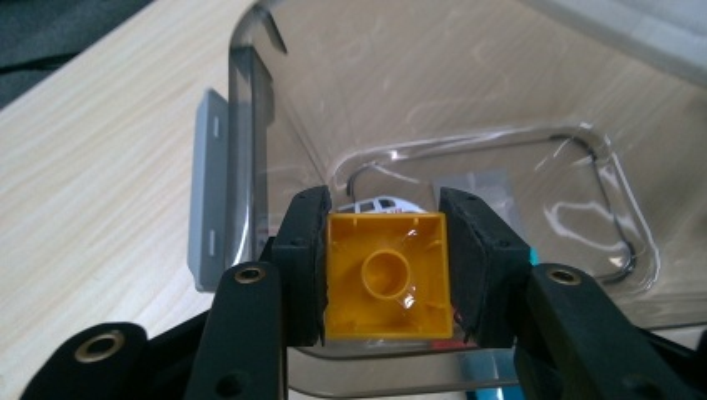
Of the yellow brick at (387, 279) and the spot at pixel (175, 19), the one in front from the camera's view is the yellow brick at (387, 279).
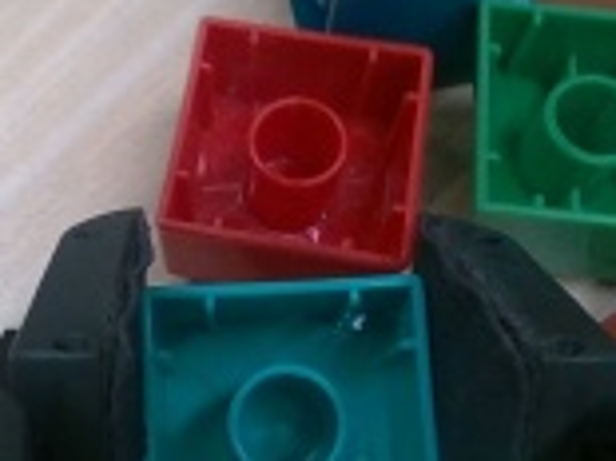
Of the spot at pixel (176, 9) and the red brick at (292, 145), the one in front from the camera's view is the red brick at (292, 145).
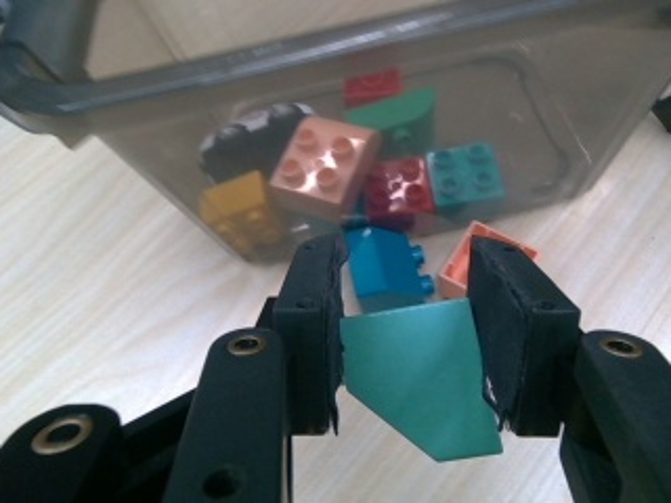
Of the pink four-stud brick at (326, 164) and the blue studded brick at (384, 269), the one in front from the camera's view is the pink four-stud brick.
